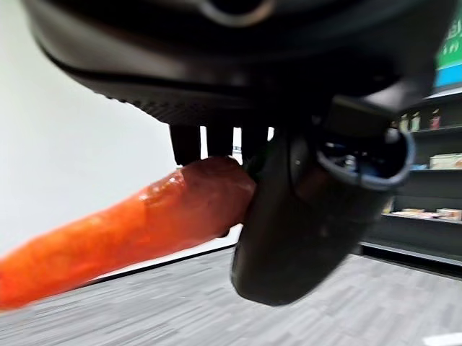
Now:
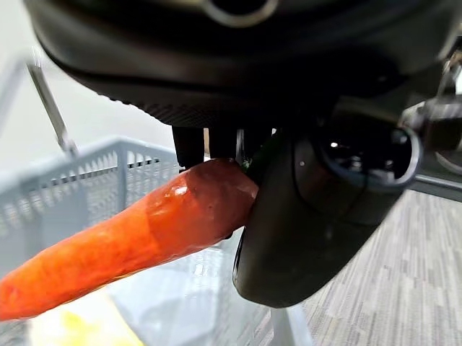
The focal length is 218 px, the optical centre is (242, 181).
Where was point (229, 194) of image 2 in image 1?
moved
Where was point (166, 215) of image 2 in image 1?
moved
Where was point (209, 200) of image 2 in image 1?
moved
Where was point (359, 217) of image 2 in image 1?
on the gripper
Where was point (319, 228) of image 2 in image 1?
on the gripper
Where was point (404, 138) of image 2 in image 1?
on the gripper
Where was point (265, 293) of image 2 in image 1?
on the gripper
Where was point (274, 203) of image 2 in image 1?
on the gripper
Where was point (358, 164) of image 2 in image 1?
on the gripper
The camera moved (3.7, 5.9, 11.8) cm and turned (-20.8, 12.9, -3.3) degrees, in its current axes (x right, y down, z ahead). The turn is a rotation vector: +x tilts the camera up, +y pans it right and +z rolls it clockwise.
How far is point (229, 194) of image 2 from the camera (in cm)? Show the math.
Same point in image 1: it moved, so can't triangulate
Estimated depth ≈ 8.6 cm
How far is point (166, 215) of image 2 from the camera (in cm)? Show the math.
Same point in image 1: it moved, so can't triangulate
Estimated depth ≈ 8.4 cm
